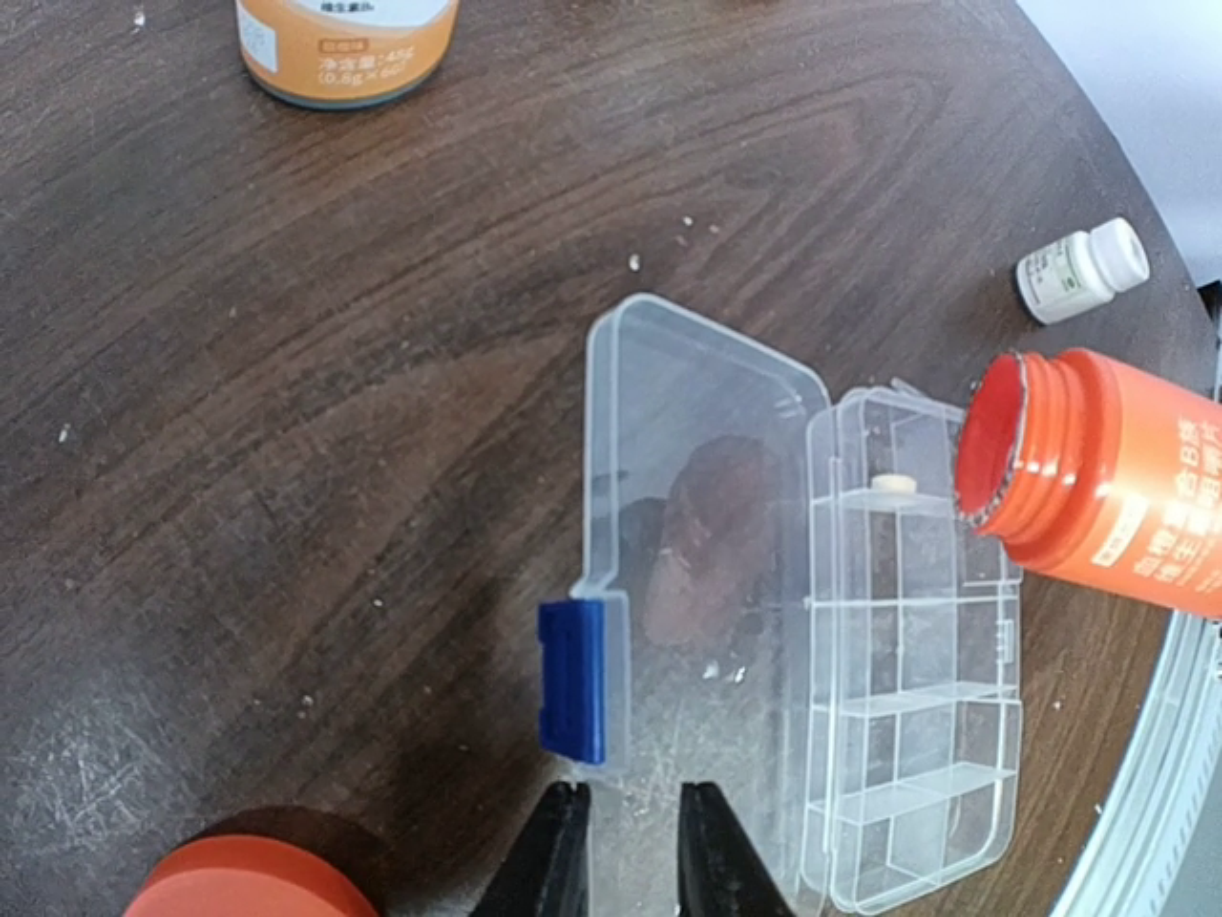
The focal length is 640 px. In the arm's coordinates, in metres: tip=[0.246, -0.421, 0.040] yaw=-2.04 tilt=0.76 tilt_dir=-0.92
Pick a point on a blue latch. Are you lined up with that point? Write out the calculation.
Blue latch: pixel (569, 625)
Where the gripper would land if lowered vertically: (575, 774)
Error right in the image ~ -0.012 m
Error up in the image ~ 0.030 m
Image right, in the arm's axes = (cos(yaw), sin(yaw)) = (cos(-2.04), sin(-2.04)) = (-0.452, -0.892)
Image up, in the arm's axes = (-sin(yaw), cos(yaw)) = (0.892, -0.452)
Move = error right * image right + error up * image up = -0.012 * (-0.452, -0.892) + 0.030 * (0.892, -0.452) = (0.032, -0.003) m
New position = tip + move = (0.246, -0.421) + (0.032, -0.003) = (0.278, -0.424) m
Distance to move = sqrt(0.032**2 + (-0.003)**2) = 0.032 m
Lined up (within 0.02 m)? 0.032 >= 0.02, so no
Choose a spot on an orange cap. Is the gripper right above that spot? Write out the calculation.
Orange cap: pixel (235, 874)
Where the gripper would land if lowered vertically: (575, 774)
Error right in the image ~ -0.064 m
Error up in the image ~ -0.016 m
Image right, in the arm's axes = (cos(yaw), sin(yaw)) = (cos(-2.04), sin(-2.04)) = (-0.452, -0.892)
Image up, in the arm's axes = (-sin(yaw), cos(yaw)) = (0.892, -0.452)
Move = error right * image right + error up * image up = -0.064 * (-0.452, -0.892) + (-0.016) * (0.892, -0.452) = (0.015, 0.064) m
New position = tip + move = (0.246, -0.421) + (0.015, 0.064) = (0.261, -0.357) m
Distance to move = sqrt(0.015**2 + 0.064**2) = 0.066 m
Lined up (within 0.02 m)? 0.066 >= 0.02, so no
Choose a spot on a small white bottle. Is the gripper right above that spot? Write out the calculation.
Small white bottle: pixel (1079, 272)
Where the gripper would land if lowered vertically: (575, 774)
Error right in the image ~ 0.174 m
Error up in the image ~ 0.149 m
Image right, in the arm's axes = (cos(yaw), sin(yaw)) = (cos(-2.04), sin(-2.04)) = (-0.452, -0.892)
Image up, in the arm's axes = (-sin(yaw), cos(yaw)) = (0.892, -0.452)
Move = error right * image right + error up * image up = 0.174 * (-0.452, -0.892) + 0.149 * (0.892, -0.452) = (0.054, -0.223) m
New position = tip + move = (0.246, -0.421) + (0.054, -0.223) = (0.300, -0.644) m
Distance to move = sqrt(0.054**2 + (-0.223)**2) = 0.229 m
Lined up (within 0.02 m)? 0.229 >= 0.02, so no
